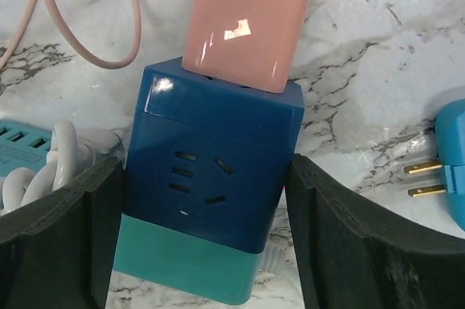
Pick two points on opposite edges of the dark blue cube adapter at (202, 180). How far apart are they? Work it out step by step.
True size ~ 5.6 cm
Endpoints: (127, 164), (278, 197)
Size in the image = sqrt((278 - 127)**2 + (197 - 164)**2) = 155 px
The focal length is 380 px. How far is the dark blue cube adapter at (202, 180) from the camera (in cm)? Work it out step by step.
Depth = focal length * true size / size in the image = 380 * 5.6 / 155 = 13.7 cm
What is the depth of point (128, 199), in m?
0.140
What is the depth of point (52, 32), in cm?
19.6
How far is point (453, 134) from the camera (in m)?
0.166
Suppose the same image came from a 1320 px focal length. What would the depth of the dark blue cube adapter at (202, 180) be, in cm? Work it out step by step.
Depth = focal length * true size / size in the image = 1320 * 5.6 / 155 = 47.7 cm
